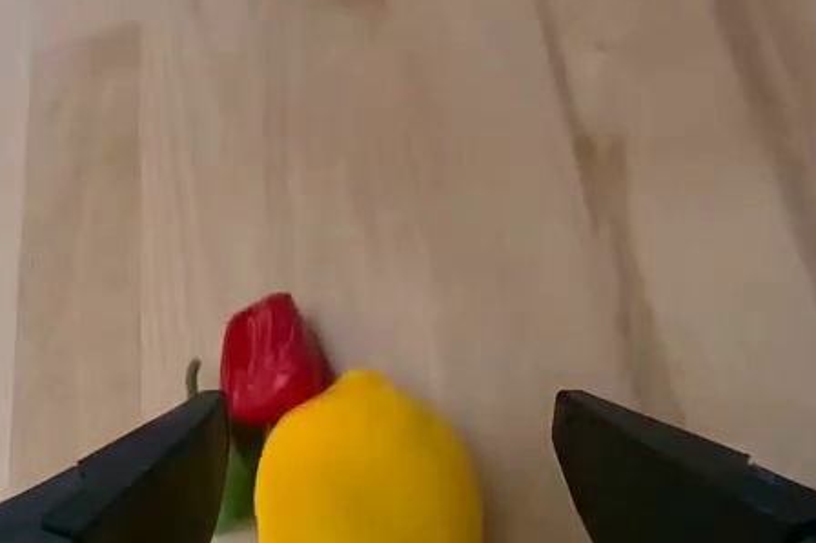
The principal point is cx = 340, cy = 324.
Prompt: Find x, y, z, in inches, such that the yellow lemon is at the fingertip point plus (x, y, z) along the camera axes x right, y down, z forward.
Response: [-0.2, 0.5, 0.2]

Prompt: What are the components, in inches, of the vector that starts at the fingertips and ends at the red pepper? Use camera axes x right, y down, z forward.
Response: [-1.0, -0.3, 1.5]

